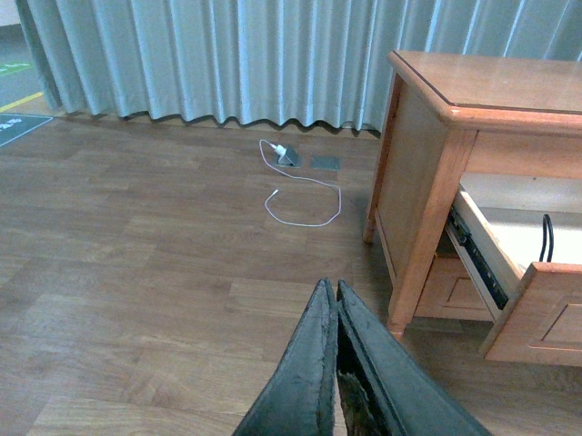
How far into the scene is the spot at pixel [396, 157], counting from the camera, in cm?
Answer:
Approx. 75.8 centimetres
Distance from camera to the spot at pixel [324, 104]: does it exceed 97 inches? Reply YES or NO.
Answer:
NO
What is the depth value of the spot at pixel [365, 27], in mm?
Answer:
Approx. 1520 millimetres
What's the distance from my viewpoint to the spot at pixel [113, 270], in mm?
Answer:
Approx. 924 millimetres
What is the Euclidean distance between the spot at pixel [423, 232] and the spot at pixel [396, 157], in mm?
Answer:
Approx. 249 millimetres
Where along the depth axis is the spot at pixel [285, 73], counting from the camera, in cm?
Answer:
Approx. 163.3 centimetres
